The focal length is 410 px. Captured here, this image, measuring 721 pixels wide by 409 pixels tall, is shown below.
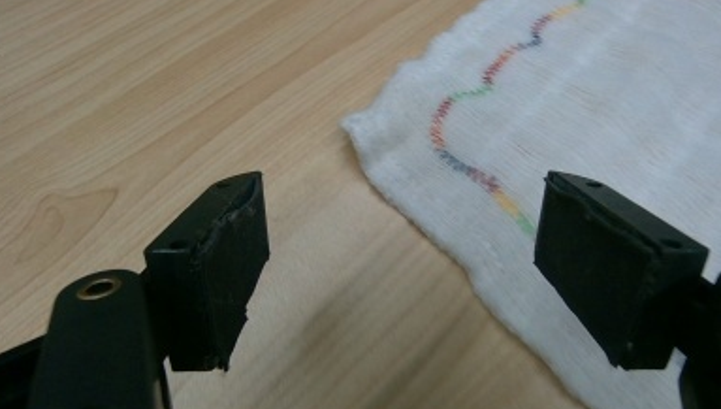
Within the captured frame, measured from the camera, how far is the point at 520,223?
133 mm

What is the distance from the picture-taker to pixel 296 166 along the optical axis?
0.493 ft

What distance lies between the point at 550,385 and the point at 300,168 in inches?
4.15

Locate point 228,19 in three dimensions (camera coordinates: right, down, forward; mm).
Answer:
(-61, -85, 191)

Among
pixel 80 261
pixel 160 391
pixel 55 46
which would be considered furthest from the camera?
pixel 55 46

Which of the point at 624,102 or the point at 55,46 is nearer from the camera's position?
the point at 624,102

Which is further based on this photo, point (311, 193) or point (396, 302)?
point (311, 193)

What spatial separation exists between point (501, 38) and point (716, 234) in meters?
0.11

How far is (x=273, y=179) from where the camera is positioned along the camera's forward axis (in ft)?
0.49

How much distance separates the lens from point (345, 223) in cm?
13.8

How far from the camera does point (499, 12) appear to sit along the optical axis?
18.1 centimetres

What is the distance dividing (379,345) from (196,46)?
0.496 feet

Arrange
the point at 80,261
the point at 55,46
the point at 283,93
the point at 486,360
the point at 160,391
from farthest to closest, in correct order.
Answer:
the point at 55,46 → the point at 283,93 → the point at 80,261 → the point at 486,360 → the point at 160,391

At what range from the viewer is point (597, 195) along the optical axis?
0.08 m

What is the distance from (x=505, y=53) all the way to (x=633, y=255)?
0.12m

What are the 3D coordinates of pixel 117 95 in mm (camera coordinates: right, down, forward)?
(-101, -46, 174)

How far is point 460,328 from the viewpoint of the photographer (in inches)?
4.70

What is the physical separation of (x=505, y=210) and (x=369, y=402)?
0.243 ft

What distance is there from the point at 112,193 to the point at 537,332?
152 mm

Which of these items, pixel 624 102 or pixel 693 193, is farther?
pixel 624 102

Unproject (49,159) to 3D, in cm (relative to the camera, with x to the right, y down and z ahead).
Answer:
(-11.9, -1.7, 16.0)

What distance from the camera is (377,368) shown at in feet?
0.38

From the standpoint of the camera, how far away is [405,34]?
179 mm
